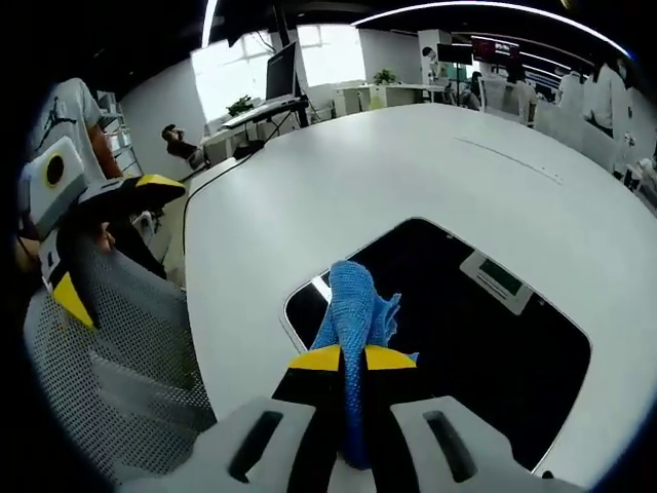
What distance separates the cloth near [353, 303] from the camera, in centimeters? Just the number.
11.6
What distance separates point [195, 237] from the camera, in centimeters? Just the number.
26.8
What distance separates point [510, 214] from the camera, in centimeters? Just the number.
19.5
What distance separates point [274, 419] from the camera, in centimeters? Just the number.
5.1
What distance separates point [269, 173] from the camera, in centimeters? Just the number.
37.7
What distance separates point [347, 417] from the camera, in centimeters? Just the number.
7.0
